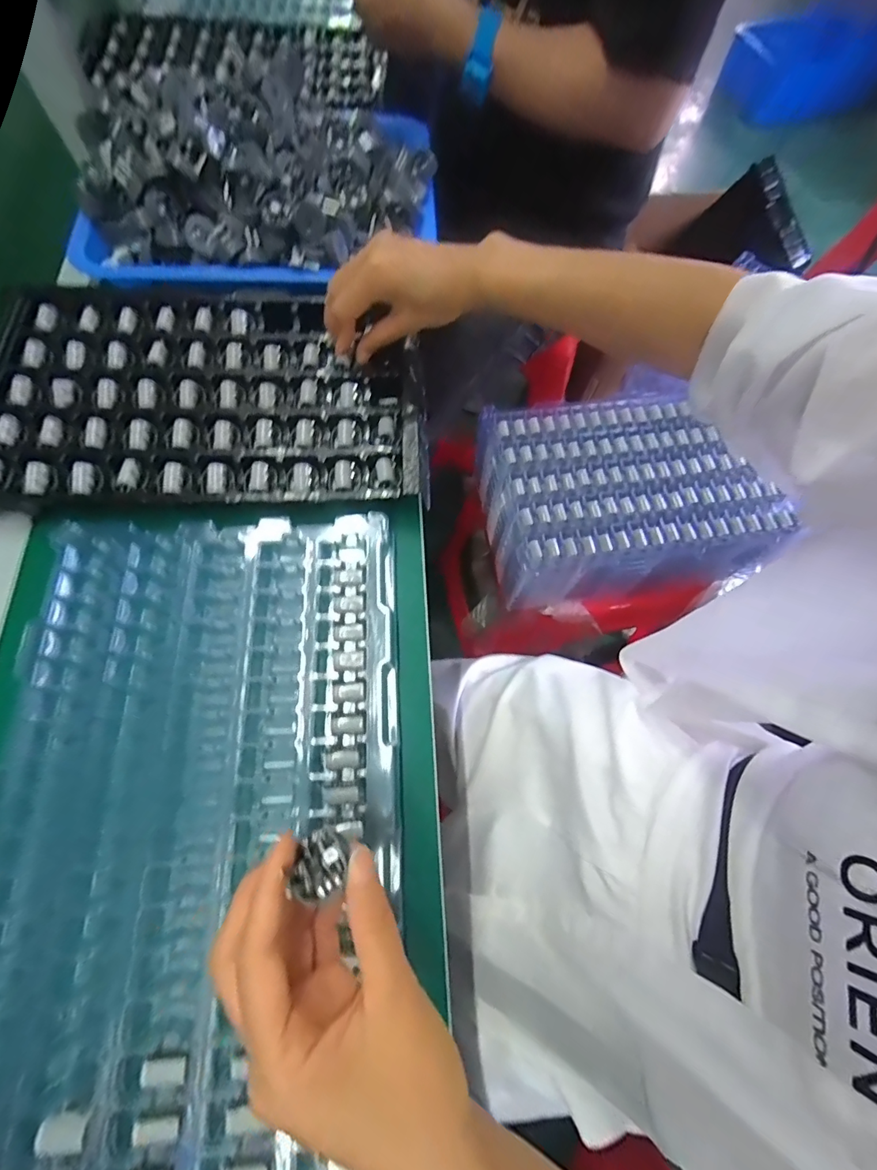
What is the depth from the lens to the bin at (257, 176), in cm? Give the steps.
Edge pixels: (81, 169), (434, 169)
Real size across the view ≈ 32.3 cm
Apparent size = 434 - 81 = 353 px
Focal length ≈ 450 px
Depth = focal length × real size / apparent size = 450 × 32.3 / 353 = 41.2 cm
